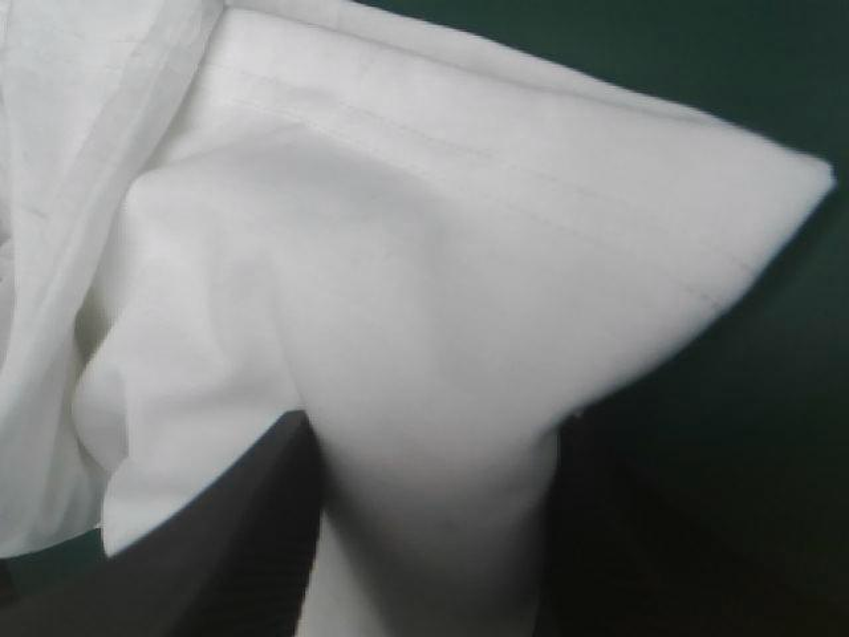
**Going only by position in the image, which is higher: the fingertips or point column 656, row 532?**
the fingertips

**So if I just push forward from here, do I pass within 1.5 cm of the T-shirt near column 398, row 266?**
no

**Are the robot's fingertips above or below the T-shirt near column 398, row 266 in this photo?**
below

